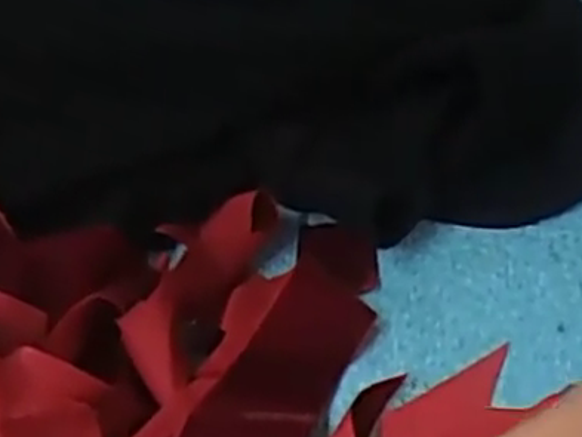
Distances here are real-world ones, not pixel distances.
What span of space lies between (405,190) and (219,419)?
0.113 metres

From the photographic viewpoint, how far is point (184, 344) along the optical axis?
392 millimetres

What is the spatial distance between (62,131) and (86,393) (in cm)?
11.7

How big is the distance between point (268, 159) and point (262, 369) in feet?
0.279

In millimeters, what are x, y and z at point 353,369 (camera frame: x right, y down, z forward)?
(25, 58, 387)

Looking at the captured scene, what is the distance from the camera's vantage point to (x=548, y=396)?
0.359 metres

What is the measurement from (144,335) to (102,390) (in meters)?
0.025

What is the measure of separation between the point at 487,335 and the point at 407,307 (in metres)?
0.034

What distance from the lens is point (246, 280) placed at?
1.329 feet

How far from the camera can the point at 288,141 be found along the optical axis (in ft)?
1.294

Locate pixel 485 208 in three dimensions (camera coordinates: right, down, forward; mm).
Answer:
(81, -4, 404)

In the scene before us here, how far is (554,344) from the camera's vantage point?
376 mm

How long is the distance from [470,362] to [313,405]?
0.063 meters

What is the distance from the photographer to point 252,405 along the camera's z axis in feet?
1.151

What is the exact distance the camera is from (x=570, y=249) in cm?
39.7

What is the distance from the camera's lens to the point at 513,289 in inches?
15.43

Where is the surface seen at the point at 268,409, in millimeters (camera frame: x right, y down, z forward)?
(-6, 66, 351)

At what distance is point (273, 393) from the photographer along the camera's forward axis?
357 millimetres
